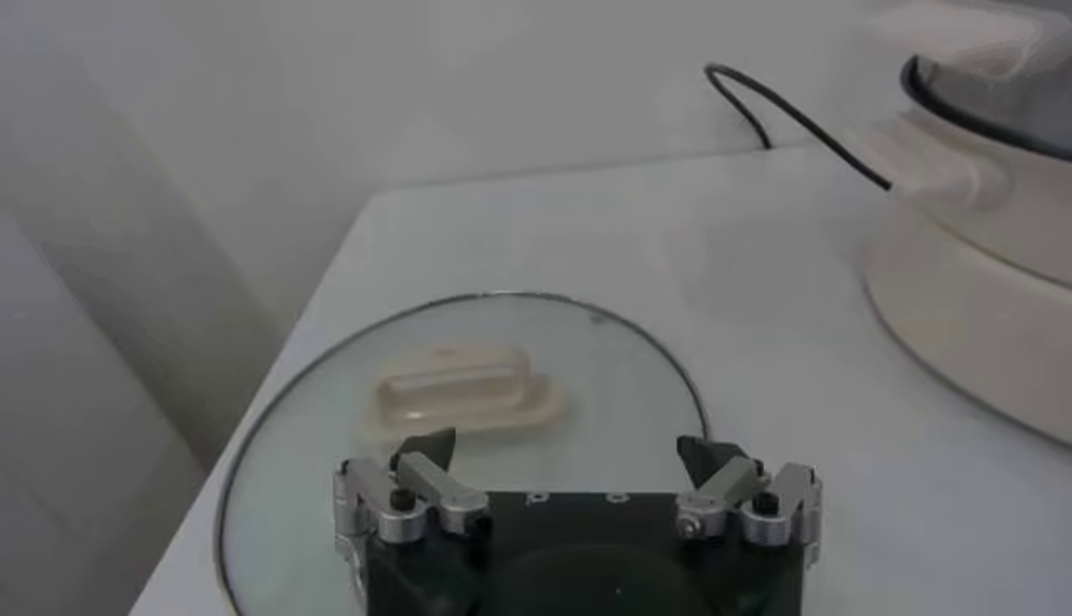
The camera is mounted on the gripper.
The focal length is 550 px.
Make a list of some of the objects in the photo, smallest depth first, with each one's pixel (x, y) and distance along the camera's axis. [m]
- glass pot lid: [1030, 109], 0.239 m
- white electric cooker: [970, 270], 0.288 m
- glass pot lid: [550, 392], 0.308 m
- black power cord: [714, 72], 0.497 m

